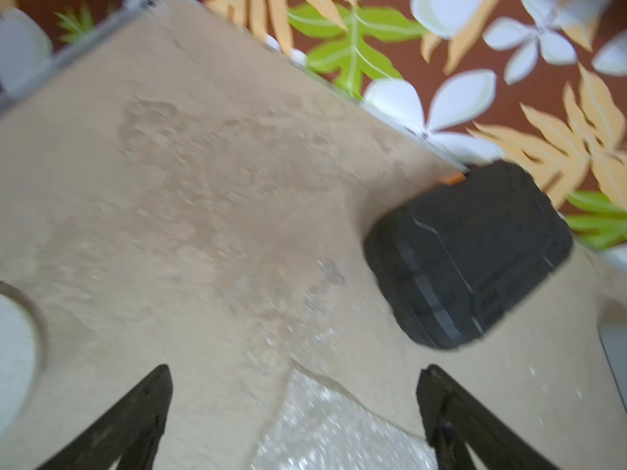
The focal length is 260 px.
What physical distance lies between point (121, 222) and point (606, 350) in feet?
2.019

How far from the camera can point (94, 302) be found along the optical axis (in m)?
0.209

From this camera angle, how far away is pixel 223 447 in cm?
20.7

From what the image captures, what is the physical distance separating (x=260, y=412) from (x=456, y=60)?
0.442 metres

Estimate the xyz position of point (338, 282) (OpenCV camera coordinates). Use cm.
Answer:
(2.6, 4.8, 28.8)

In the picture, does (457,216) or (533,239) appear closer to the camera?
(457,216)

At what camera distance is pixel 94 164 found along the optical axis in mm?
245

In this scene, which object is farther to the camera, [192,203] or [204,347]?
[192,203]

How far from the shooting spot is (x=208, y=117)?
0.307 m

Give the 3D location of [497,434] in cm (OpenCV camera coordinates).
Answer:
(4.5, 4.6, 6.8)

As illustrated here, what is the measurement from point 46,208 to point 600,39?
0.572m

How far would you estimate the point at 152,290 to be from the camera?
22.6 centimetres

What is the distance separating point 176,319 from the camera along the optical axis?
22.5cm

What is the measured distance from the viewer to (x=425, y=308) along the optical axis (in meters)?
0.246

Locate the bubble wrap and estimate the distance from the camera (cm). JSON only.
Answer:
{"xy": [329, 427], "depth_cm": 23.7}

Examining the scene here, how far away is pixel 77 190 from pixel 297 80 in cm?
29.8

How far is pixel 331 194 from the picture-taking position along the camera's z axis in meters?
0.326

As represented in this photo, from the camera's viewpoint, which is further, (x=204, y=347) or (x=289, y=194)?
(x=289, y=194)
